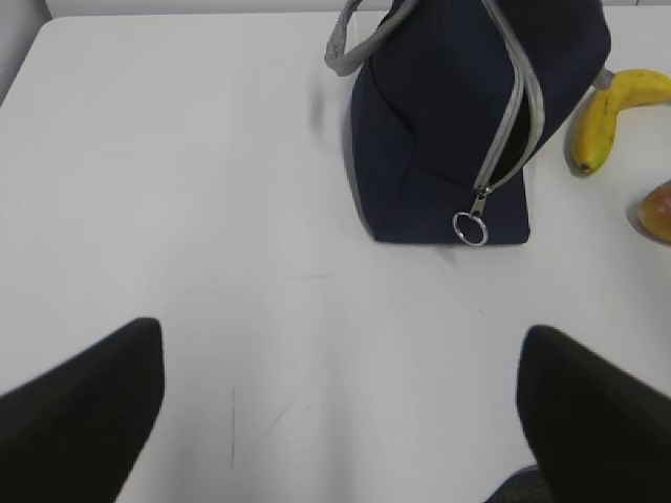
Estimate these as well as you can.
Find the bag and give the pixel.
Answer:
(461, 115)
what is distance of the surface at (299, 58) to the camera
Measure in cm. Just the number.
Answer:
59.5
